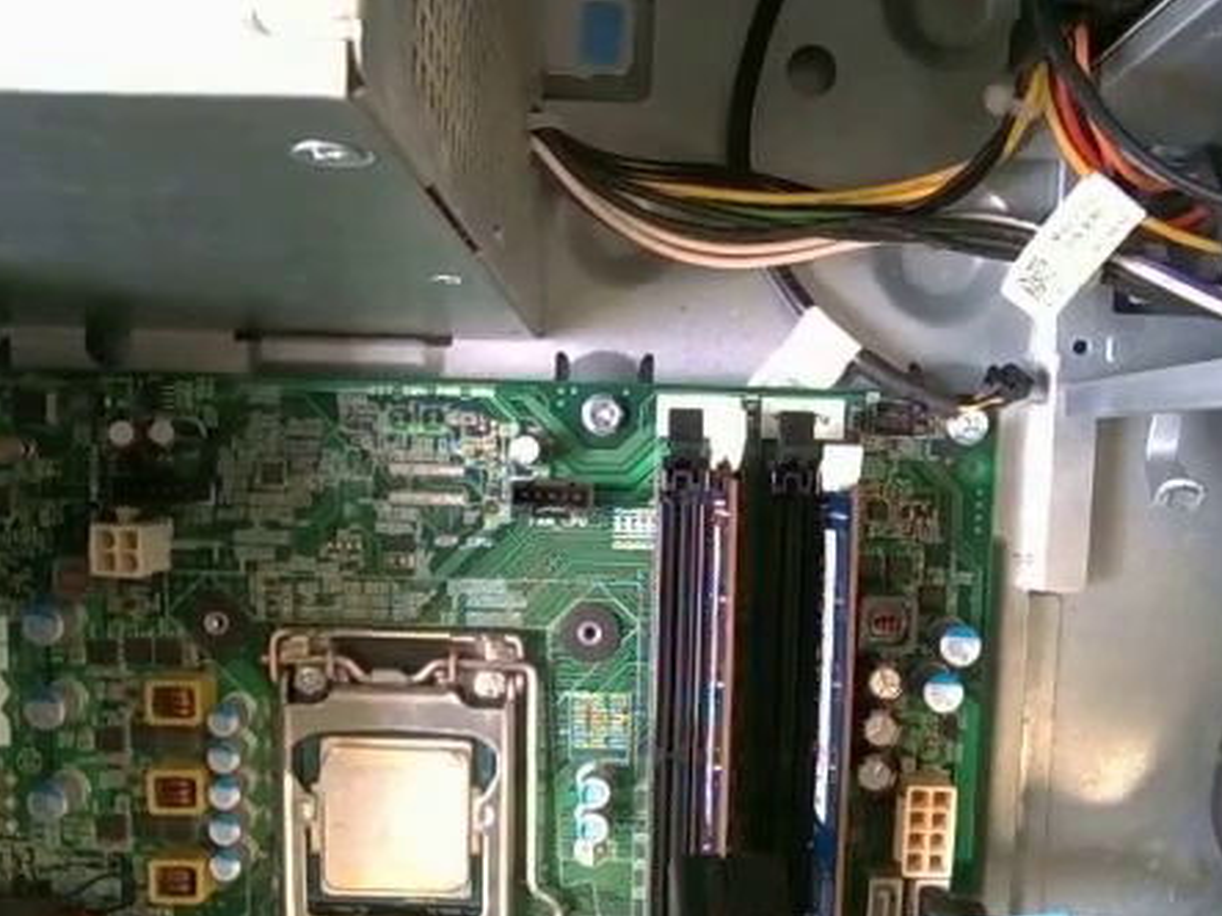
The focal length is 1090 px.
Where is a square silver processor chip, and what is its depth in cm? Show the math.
Pixel: (395, 795)
Edge pixels: (394, 740), (394, 898)
Apparent span = 898 - 740 = 158 px
True span ≈ 3.2 cm
Depth = focal length · true span / apparent span = 1090 · 3.2 / 158 = 22.1 cm
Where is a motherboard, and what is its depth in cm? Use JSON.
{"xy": [255, 707], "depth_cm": 21.9}
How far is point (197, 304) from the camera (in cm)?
18.4
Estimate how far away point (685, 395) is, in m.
0.216
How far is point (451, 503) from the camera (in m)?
0.217
